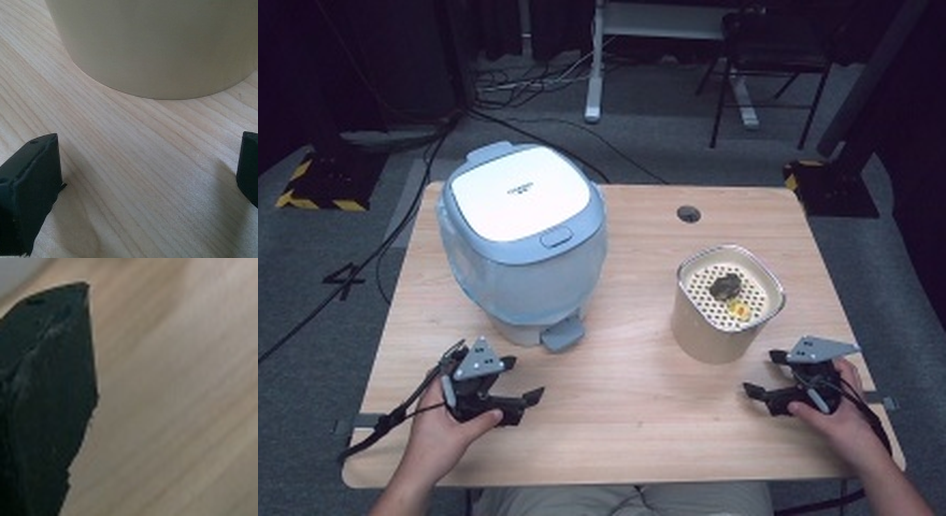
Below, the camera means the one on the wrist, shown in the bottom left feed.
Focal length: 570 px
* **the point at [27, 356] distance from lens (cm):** 8.3
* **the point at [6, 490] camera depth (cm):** 7.9
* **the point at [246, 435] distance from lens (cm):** 15.1
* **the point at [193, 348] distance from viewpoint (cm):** 16.3
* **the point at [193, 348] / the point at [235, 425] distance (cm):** 2.6
